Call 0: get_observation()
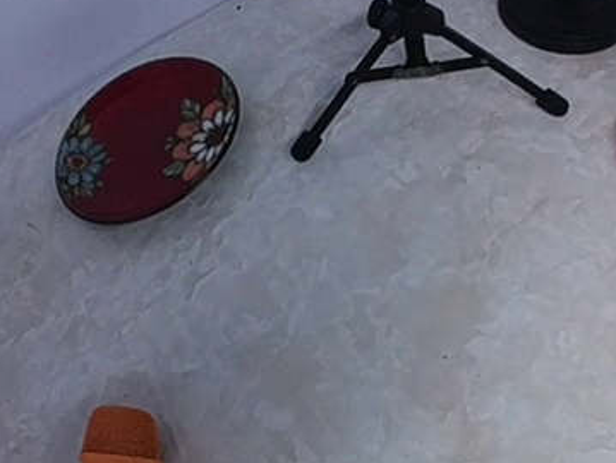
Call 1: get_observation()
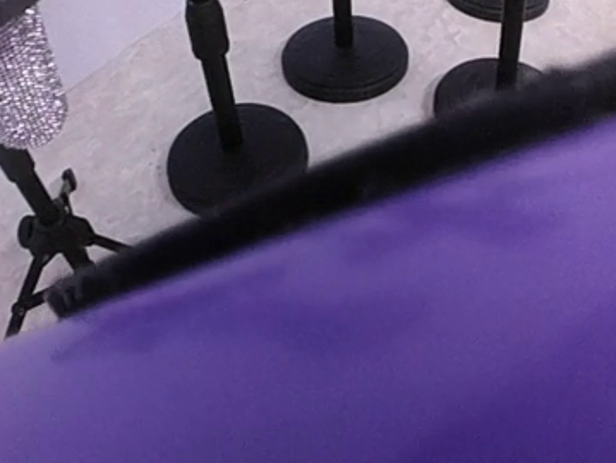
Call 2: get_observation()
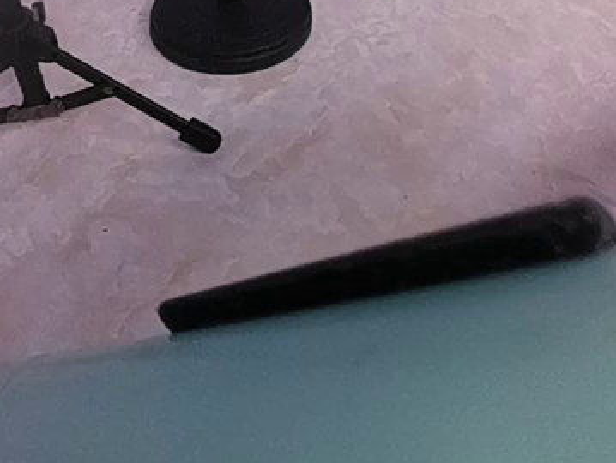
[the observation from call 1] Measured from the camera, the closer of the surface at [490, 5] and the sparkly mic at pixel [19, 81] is the sparkly mic at pixel [19, 81].
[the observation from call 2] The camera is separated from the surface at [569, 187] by 0.34 m.
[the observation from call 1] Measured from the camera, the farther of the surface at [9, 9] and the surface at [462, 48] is the surface at [462, 48].
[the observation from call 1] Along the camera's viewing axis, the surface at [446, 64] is 0.52 m out.
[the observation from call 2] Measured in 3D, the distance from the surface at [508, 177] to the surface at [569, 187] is 0.04 m.
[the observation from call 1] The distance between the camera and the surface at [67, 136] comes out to 0.51 m.
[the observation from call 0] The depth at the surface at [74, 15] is 0.48 m.
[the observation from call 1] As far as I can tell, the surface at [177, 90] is 0.53 m from the camera.
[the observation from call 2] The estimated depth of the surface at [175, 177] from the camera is 0.32 m.
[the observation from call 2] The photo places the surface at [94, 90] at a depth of 0.32 m.
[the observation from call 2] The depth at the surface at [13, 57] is 0.28 m.
